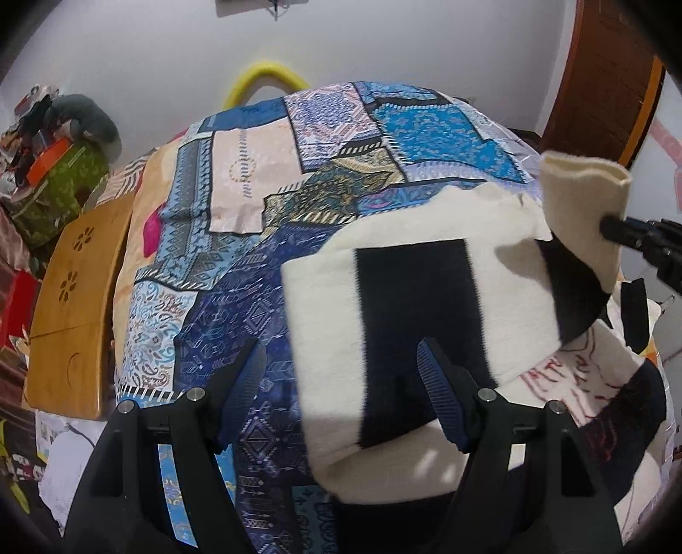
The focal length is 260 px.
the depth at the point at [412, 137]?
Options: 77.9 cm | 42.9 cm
42.9 cm
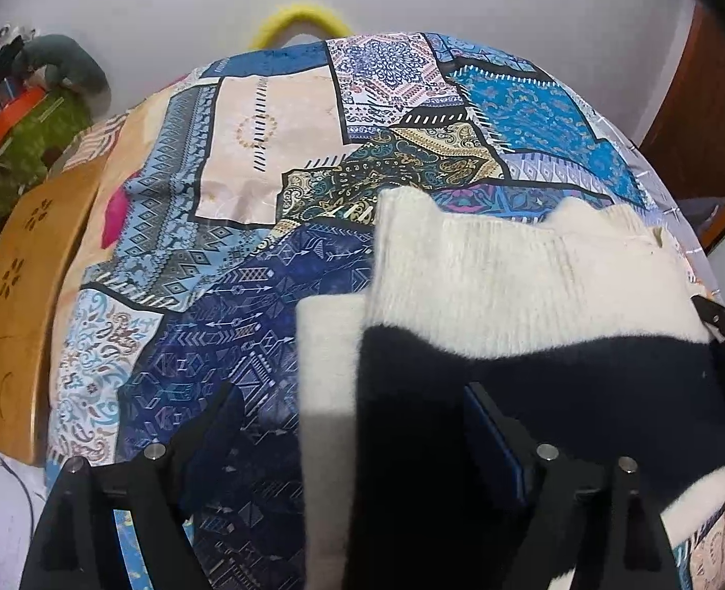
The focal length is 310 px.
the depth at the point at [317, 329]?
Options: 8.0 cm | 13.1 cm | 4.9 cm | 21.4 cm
13.1 cm
